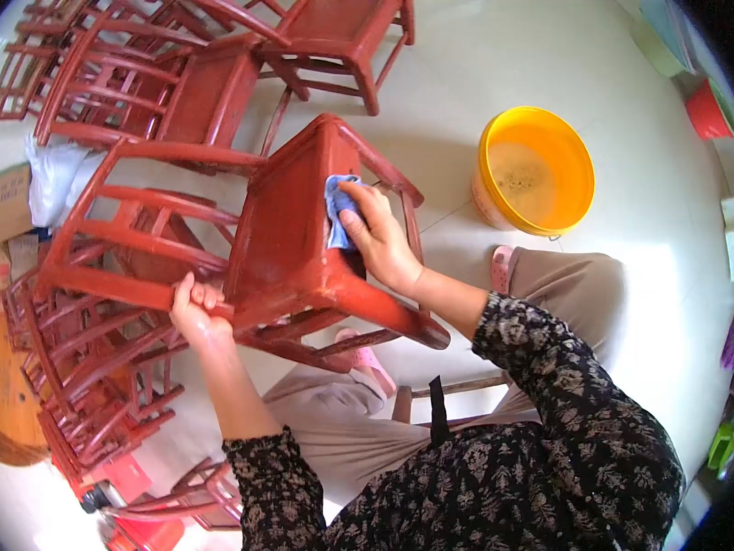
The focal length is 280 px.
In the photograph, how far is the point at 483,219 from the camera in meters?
0.69

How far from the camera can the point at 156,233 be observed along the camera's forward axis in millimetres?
391

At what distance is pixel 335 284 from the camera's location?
283mm

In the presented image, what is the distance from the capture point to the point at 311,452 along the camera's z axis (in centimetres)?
35.0

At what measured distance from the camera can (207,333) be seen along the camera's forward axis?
313 millimetres

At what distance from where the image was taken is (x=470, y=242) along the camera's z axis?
0.75 meters

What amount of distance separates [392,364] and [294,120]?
79.4 centimetres

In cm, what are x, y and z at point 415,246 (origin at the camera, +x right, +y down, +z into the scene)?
(9.2, -5.4, 52.1)

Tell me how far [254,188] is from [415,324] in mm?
401

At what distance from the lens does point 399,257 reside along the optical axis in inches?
12.19

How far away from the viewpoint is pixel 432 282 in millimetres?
319

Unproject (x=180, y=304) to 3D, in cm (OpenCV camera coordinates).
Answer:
(-23.8, 3.8, 30.5)

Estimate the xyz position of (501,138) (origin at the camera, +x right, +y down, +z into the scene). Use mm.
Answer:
(356, -352, 610)

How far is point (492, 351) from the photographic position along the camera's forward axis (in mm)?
307

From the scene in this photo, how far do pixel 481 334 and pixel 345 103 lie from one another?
2.777ft
